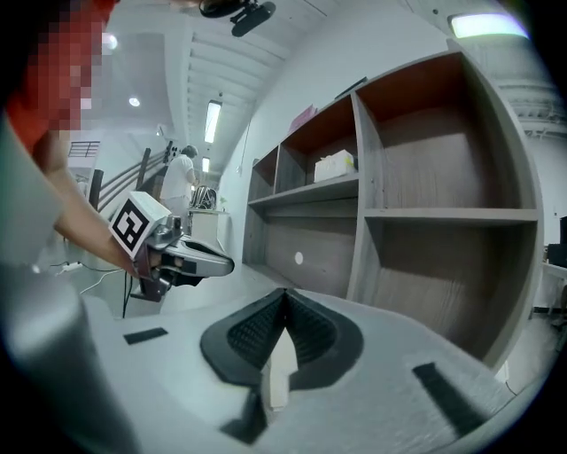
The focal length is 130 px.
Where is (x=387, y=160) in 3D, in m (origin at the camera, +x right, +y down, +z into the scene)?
(0.254, -0.157, 0.262)

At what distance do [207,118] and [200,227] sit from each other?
1857 mm

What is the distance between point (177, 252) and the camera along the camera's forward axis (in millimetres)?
152

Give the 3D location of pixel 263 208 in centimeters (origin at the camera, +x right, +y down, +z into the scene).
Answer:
(-12.3, -9.0, 77.5)

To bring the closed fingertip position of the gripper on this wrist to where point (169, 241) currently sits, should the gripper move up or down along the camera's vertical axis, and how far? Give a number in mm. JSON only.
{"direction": "up", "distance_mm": 28}

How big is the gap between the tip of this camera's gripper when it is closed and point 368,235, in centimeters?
18.3

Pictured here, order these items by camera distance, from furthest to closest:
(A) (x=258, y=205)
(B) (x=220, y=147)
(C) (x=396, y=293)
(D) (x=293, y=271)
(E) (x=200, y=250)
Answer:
(B) (x=220, y=147) > (A) (x=258, y=205) > (D) (x=293, y=271) > (C) (x=396, y=293) > (E) (x=200, y=250)

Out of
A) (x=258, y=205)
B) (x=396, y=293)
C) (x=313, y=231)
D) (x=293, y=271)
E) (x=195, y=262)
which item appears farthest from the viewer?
(x=258, y=205)

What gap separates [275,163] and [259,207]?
26.9 centimetres

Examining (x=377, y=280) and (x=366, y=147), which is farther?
(x=377, y=280)

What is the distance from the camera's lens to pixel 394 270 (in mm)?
239

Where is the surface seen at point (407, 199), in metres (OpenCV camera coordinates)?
(0.267, -0.054, 0.228)

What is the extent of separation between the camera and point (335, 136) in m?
0.378

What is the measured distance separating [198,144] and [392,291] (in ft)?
14.528

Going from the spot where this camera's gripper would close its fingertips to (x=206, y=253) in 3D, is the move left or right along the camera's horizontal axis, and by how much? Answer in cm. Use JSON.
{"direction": "left", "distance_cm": 11.6}

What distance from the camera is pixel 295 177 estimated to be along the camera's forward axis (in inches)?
19.70

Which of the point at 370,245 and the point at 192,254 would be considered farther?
the point at 370,245

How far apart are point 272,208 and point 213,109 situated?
6.923ft

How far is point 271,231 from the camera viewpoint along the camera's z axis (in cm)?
73.3

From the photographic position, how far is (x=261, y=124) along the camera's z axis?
1.188m

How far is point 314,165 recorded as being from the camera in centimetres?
49.1

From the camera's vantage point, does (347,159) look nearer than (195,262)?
No

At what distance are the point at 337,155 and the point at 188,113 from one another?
3.261m

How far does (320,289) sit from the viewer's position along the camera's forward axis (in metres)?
0.417

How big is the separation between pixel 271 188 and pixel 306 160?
1.014ft

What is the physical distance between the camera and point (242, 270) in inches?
24.67

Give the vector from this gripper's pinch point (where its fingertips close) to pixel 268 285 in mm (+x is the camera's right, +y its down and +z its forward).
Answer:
(-55, 192, 399)
